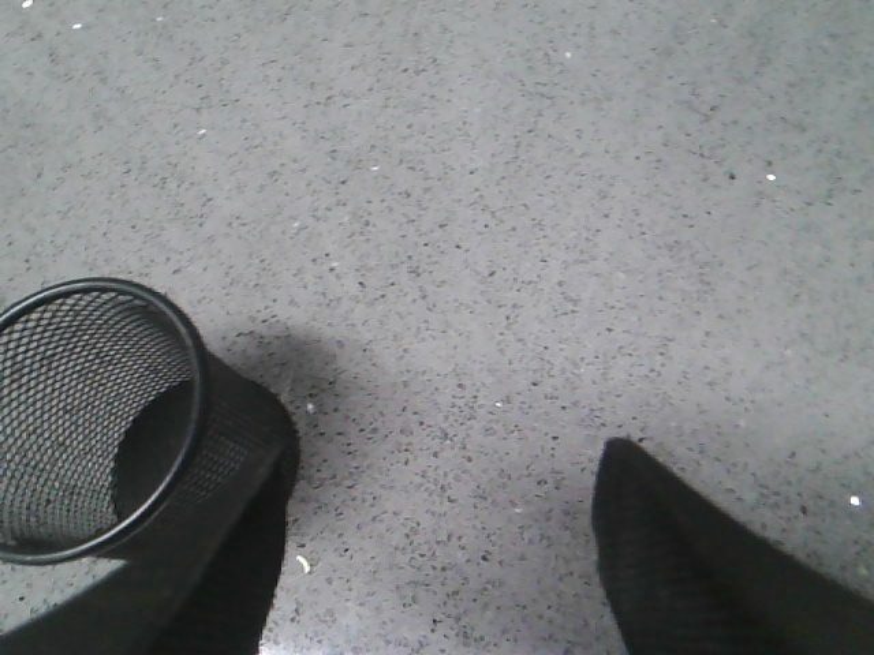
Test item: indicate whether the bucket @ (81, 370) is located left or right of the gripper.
Left
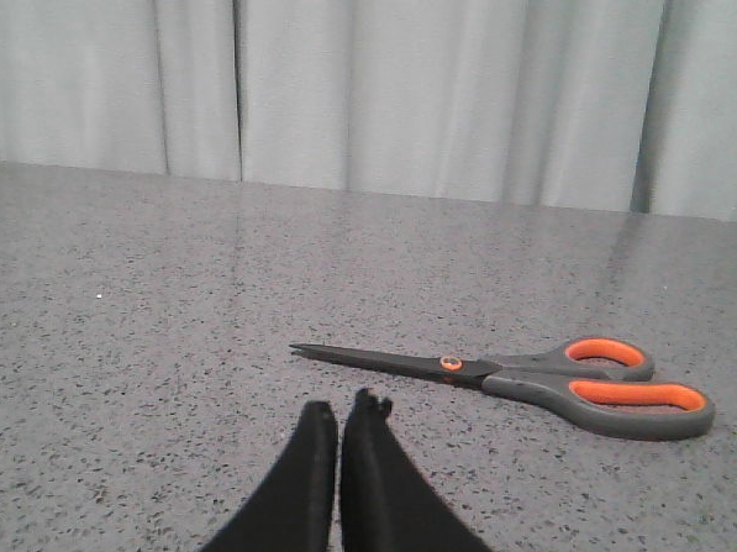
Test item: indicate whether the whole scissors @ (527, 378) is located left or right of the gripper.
Right
